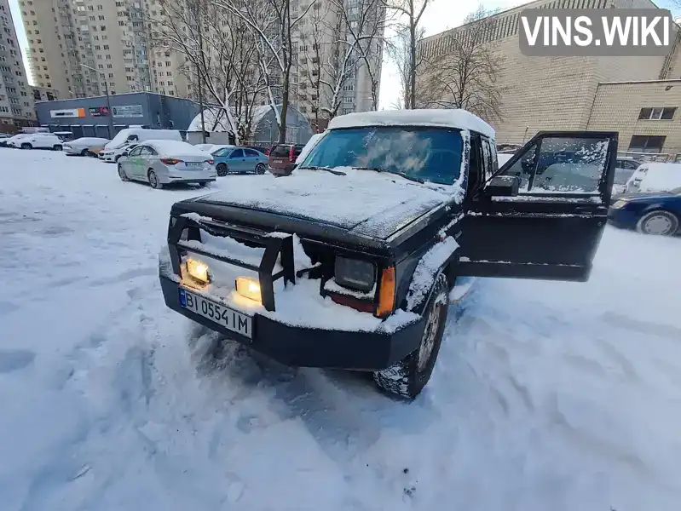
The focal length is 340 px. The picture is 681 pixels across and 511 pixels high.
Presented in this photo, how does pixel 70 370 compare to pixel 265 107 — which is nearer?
pixel 70 370

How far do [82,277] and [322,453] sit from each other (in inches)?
129

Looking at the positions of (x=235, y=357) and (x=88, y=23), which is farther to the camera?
(x=88, y=23)

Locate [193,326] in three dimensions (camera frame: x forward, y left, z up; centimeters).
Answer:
(281, 123, -60)

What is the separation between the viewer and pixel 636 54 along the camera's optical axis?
96.6 ft

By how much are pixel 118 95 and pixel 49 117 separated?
15.3 metres

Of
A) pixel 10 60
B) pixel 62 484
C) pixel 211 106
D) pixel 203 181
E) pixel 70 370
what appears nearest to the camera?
pixel 62 484

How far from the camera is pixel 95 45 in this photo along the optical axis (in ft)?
232

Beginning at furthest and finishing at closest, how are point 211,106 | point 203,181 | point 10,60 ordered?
point 10,60 > point 211,106 > point 203,181

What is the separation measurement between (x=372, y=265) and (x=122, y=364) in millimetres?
1923

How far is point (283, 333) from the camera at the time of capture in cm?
171

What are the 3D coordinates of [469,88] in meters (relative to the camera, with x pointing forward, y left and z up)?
(28.98, -11.12, 14.40)

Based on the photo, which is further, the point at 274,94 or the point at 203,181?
the point at 274,94

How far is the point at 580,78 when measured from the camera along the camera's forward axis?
27.6 meters

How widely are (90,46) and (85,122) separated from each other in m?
45.6

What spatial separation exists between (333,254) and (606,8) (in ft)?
127

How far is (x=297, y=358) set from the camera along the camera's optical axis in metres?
1.74

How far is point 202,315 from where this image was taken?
2057 mm

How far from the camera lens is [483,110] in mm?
29344

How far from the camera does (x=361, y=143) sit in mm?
3211

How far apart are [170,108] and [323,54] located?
21111 millimetres

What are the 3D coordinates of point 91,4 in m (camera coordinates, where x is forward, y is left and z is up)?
(69.38, 51.49, 51.93)

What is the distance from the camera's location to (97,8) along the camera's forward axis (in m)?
69.3
